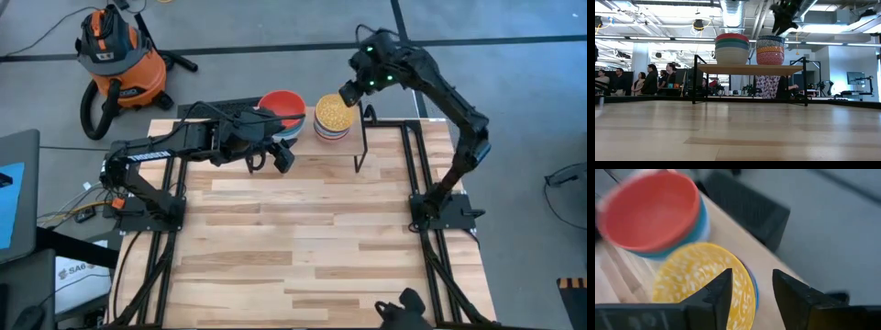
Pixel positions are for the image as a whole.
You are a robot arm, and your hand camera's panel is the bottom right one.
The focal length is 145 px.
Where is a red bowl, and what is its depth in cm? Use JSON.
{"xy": [651, 209], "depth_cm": 26.2}
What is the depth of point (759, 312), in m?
0.256
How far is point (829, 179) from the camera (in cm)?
143.7
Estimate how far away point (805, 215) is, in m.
1.341
